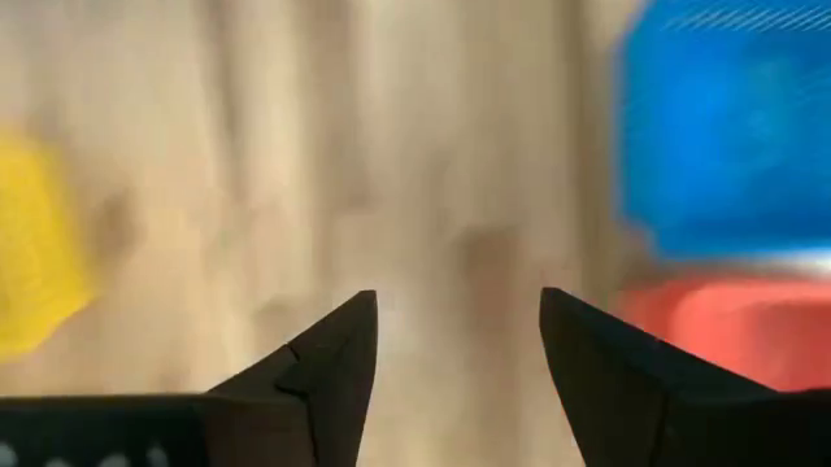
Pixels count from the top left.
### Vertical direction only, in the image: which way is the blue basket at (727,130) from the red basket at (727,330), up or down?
up

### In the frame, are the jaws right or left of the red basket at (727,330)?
left

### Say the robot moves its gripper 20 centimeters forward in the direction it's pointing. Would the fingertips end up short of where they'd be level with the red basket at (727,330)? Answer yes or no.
no

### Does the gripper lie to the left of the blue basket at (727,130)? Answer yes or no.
yes

